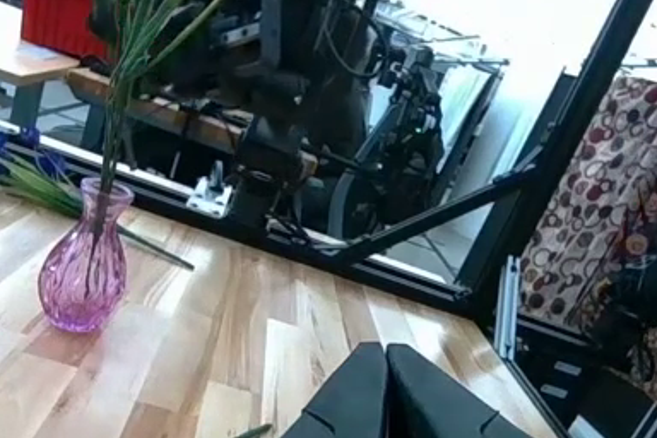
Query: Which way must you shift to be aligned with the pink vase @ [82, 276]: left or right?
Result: Left.
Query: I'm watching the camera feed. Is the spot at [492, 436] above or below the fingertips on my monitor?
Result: Below.
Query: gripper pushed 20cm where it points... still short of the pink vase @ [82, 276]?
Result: Yes.
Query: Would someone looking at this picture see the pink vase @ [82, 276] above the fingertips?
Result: Yes.
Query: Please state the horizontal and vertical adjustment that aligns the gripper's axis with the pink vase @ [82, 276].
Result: 19.8cm left and 8.3cm down.
